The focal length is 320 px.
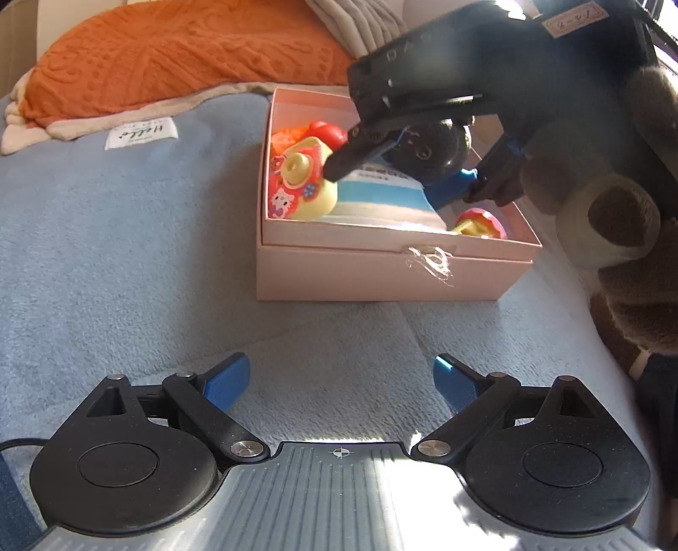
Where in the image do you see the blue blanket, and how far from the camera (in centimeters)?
[127,254], 18.5 centimeters

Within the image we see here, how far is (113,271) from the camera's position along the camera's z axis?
0.567 feet

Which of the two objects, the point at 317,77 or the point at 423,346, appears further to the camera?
the point at 317,77

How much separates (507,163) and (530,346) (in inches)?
6.24

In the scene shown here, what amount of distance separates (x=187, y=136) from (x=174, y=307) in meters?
0.226

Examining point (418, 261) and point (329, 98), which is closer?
point (418, 261)

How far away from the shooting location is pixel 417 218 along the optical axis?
0.193 meters

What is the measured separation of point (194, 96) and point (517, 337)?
1.557 feet

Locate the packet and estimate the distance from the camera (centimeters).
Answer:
(382,199), 19.2 centimeters

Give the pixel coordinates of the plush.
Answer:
[646,296]

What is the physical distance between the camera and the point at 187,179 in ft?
0.825

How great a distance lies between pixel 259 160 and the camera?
0.293 metres

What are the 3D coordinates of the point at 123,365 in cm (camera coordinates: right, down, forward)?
(-12.2, 4.8, 14.2)

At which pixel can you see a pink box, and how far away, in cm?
(382, 271), 19.3 cm

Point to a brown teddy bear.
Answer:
(615, 212)

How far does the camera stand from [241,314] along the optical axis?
7.36 inches

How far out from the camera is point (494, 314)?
24.0 cm

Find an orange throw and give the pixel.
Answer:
[178,55]

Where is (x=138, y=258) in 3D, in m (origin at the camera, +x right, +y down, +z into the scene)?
(-0.140, -0.015, 0.186)

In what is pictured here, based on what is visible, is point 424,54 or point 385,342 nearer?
point 424,54

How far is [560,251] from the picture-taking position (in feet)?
1.122

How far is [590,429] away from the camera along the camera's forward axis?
5.5 centimetres

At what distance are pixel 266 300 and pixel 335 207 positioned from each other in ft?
0.238
